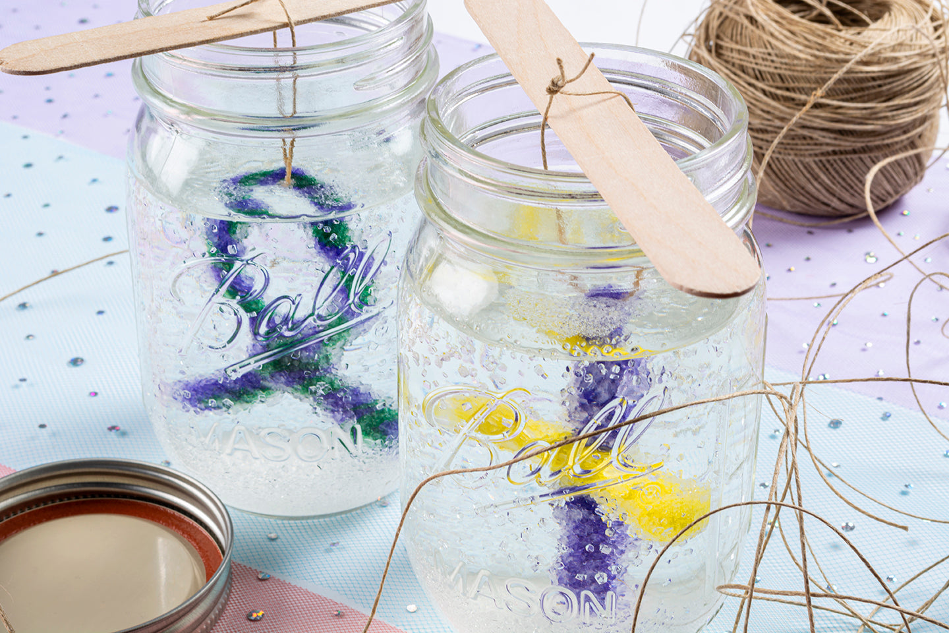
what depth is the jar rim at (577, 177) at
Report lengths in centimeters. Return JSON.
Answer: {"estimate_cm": 32.1}
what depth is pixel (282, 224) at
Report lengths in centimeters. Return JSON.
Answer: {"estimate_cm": 39.1}
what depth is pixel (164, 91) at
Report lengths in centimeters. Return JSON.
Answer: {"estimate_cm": 38.8}
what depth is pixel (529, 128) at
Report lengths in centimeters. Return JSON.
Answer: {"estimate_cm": 39.1}
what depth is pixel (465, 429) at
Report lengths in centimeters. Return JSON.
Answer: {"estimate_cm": 36.0}
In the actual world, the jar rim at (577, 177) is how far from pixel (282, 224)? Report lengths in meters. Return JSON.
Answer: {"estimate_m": 0.099}
